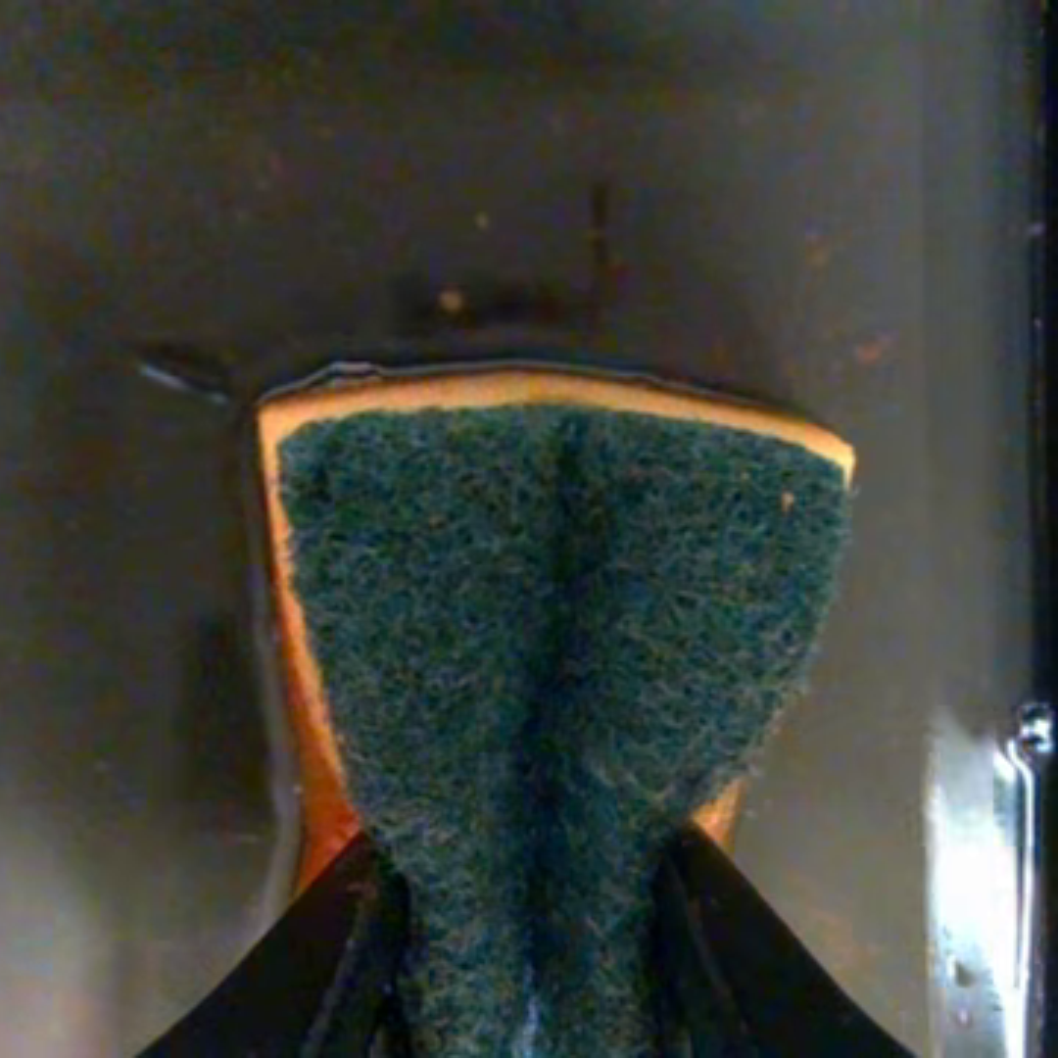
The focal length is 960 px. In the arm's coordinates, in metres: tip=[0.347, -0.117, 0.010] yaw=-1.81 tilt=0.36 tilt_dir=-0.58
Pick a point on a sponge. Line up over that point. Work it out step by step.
Sponge: pixel (568, 615)
Where the gripper would land: (523, 868)
Error right in the image ≈ 0.004 m
Error up in the image ≈ 0.026 m
Image right, in the arm's axes = (cos(yaw), sin(yaw)) = (cos(-1.81), sin(-1.81)) = (-0.237, -0.972)
Image up, in the arm's axes = (-sin(yaw), cos(yaw)) = (0.972, -0.237)
Move = error right * image right + error up * image up = 0.004 * (-0.237, -0.972) + 0.026 * (0.972, -0.237) = (0.024, -0.010) m
Goal = tip + move = (0.347, -0.117) + (0.024, -0.010) = (0.371, -0.127) m
Length of the move = sqrt(0.024^2 + (-0.010)^2) = 0.026 m
Already lined up (within 0.02 m)? 0.026 >= 0.02, so no
